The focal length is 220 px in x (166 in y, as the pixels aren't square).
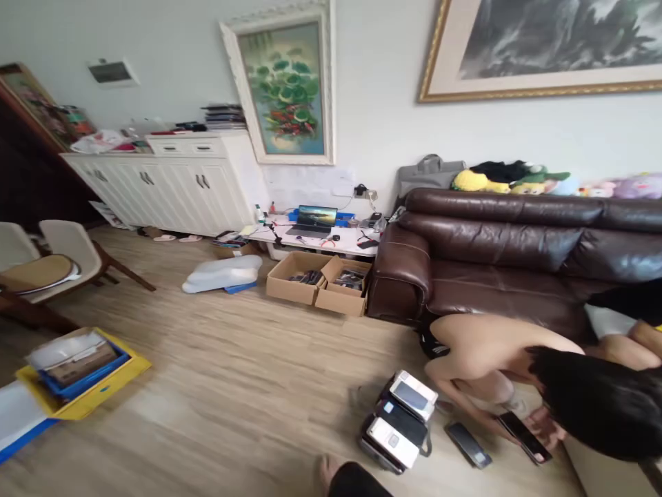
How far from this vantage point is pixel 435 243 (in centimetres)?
153.9

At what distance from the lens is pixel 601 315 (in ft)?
3.695

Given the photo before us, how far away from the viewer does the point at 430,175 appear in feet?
4.837

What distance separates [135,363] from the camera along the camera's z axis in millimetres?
1211

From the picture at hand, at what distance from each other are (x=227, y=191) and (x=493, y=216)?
1.959 m

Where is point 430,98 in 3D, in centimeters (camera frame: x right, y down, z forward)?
(53.1, -106.8, 117.5)

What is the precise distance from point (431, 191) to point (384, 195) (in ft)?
1.168

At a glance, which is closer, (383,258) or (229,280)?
(383,258)

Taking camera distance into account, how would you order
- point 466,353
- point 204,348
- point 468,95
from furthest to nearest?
point 204,348, point 468,95, point 466,353

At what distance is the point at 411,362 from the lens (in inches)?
49.38

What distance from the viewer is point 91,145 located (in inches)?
66.63

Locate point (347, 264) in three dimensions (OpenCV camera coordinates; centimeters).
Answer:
(11.8, 16.8, 166.1)

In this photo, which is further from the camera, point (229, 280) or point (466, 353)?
point (229, 280)

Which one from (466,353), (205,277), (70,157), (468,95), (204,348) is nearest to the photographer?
(466,353)

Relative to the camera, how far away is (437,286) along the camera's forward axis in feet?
4.397

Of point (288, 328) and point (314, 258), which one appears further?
point (314, 258)

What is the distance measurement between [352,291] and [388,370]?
59.0 centimetres

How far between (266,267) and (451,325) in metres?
1.642

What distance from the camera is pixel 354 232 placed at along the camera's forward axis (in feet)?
5.502

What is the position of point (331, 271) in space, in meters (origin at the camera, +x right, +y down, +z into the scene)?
(-0.005, 0.214, 1.511)

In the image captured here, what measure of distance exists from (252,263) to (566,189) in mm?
2202

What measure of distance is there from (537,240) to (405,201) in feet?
2.990

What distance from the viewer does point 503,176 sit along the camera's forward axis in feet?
4.436
